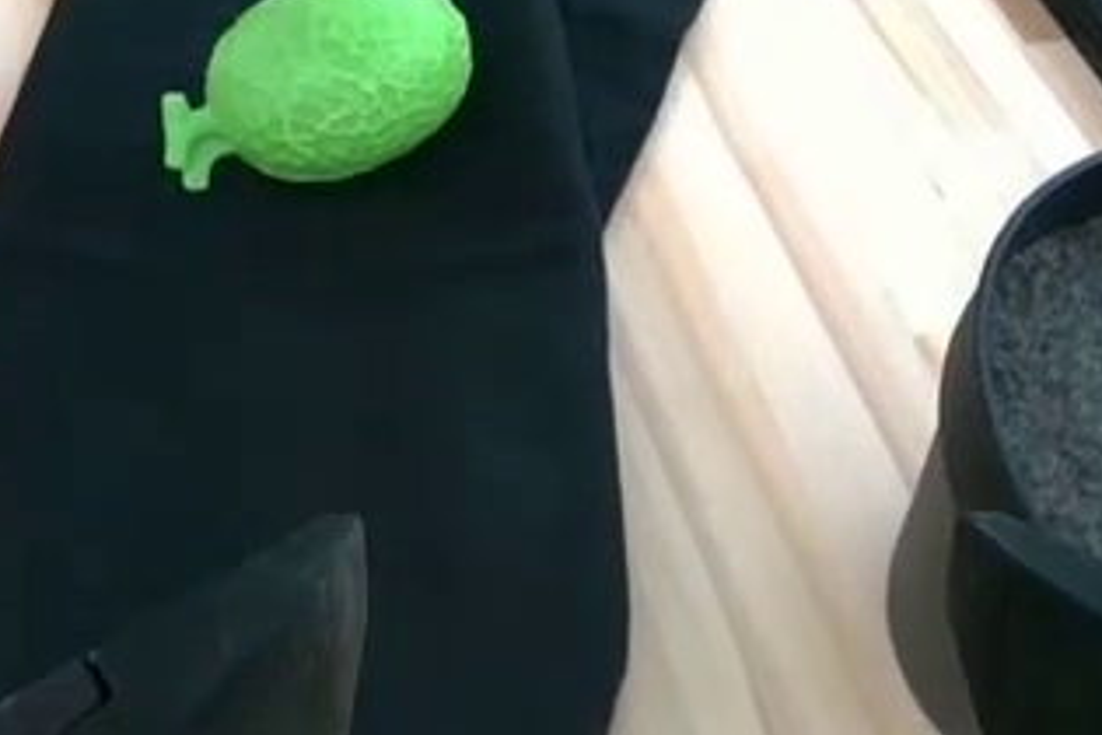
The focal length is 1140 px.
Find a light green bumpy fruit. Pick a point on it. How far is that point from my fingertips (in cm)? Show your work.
Where the fingertips would meet: at (681, 561), depth ≈ 10.9 cm
Light green bumpy fruit: at (341, 64), depth ≈ 28.0 cm
Forward = object depth − fingertip depth = 28.0 − 10.9 = 17.1 cm
Right of the fingertips ≈ -6.7 cm
Down from the fingertips ≈ -9.3 cm
Total distance = √(forward² + right² + down²) = √(17.1² + (-6.7)² + (-9.3)²) = 20.6 cm
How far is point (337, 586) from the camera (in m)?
0.09
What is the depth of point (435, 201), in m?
0.29
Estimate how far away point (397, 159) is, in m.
0.30
